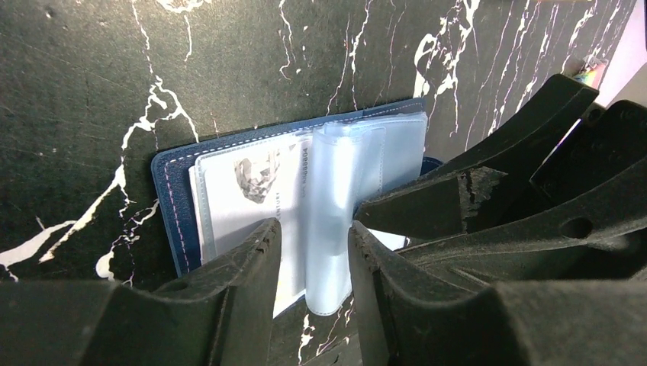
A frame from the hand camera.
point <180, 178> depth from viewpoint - 11.6 centimetres.
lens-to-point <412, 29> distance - 17.6 centimetres.
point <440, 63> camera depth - 20.4 centimetres.
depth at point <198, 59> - 10.9 centimetres.
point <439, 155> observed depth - 24.5 centimetres.
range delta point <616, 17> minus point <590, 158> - 30.0 centimetres.
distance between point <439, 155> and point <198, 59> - 18.9 centimetres.
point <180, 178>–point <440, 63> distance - 16.9 centimetres.
